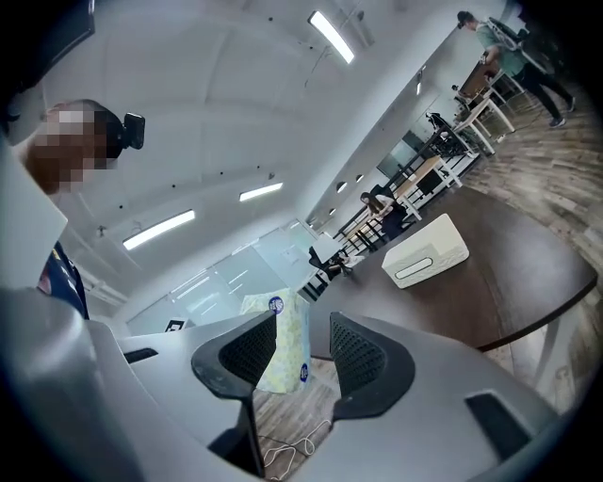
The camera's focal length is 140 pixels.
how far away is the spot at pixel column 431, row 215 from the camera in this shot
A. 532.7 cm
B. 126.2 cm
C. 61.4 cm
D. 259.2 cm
C
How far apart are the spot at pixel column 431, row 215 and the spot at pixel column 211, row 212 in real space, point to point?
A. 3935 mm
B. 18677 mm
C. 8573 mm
A
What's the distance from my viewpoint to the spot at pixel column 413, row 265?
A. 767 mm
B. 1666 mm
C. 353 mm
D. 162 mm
C
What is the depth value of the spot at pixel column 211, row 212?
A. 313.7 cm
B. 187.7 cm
A
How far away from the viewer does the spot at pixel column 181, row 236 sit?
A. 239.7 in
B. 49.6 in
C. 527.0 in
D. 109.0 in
D
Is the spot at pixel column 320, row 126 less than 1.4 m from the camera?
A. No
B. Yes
A
